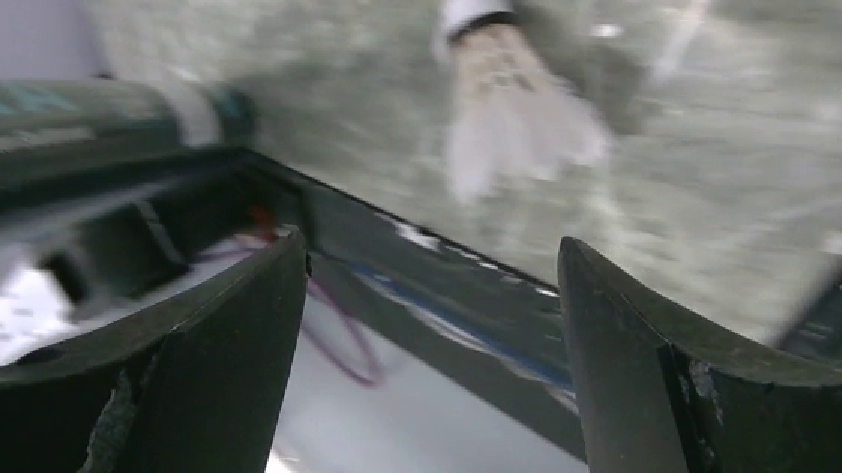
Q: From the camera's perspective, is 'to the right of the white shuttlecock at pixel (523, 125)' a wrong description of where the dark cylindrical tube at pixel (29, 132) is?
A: yes
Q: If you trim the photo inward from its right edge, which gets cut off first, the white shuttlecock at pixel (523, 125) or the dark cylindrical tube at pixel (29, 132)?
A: the white shuttlecock
